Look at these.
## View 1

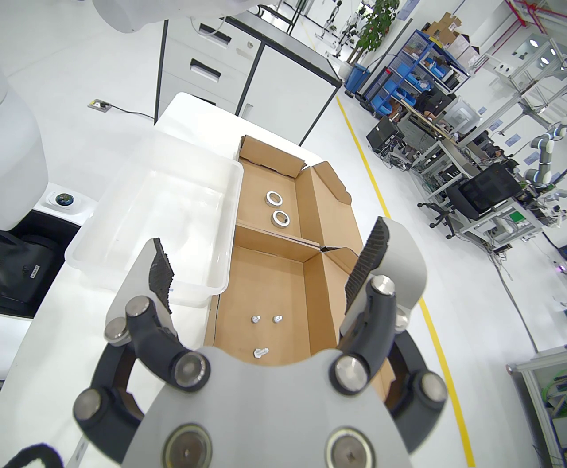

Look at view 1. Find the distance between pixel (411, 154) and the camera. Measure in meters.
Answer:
The distance between the lens and pixel (411, 154) is 4.06m.
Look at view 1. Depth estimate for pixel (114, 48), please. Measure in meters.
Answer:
The z-distance from the camera to pixel (114, 48) is 1.89m.
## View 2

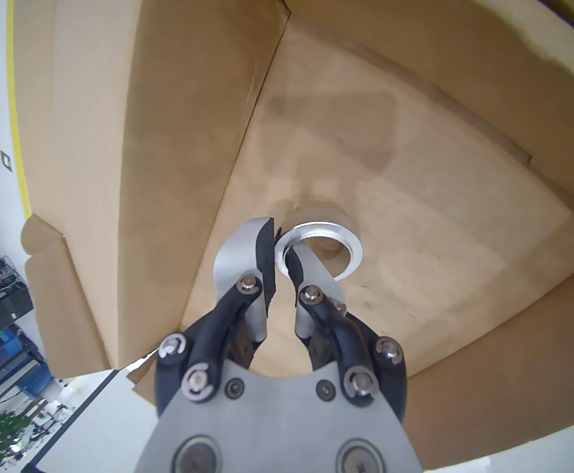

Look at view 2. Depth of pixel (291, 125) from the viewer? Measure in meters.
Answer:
Pixel (291, 125) sits 0.11m from the camera.
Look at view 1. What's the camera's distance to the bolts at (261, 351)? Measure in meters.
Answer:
The z-distance from the camera to the bolts at (261, 351) is 0.36m.
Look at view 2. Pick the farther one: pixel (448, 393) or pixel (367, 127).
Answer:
Looking at pixel (448, 393) and pixel (367, 127), the one further back is pixel (448, 393).
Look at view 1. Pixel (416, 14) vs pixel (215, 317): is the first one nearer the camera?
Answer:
no
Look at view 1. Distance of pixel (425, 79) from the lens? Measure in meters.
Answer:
From where the picture was taken, pixel (425, 79) is about 4.64m away.
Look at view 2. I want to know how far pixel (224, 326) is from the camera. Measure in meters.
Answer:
Relative to the camera, pixel (224, 326) sits at a depth of 0.07m.
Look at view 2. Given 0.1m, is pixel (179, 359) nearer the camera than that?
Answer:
yes
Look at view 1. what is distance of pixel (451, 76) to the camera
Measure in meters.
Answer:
In camera coordinates, pixel (451, 76) has a depth of 4.63m.
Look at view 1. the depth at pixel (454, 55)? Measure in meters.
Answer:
Pixel (454, 55) has a depth from the camera of 4.14m.
